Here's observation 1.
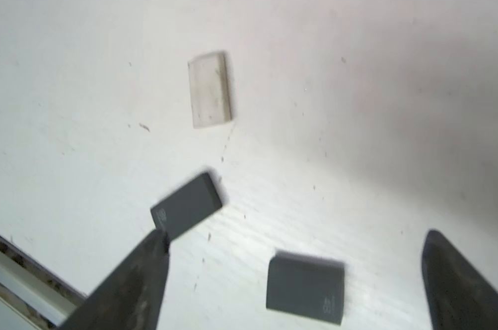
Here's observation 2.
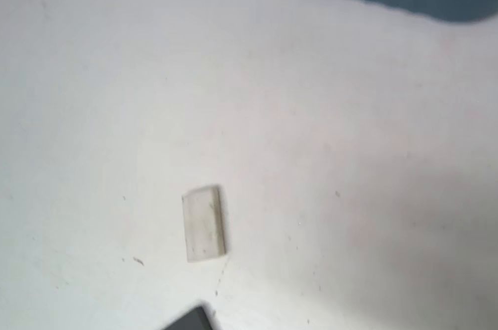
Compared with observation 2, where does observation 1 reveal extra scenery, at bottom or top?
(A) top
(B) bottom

B

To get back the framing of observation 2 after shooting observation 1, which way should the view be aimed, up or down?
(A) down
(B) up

B

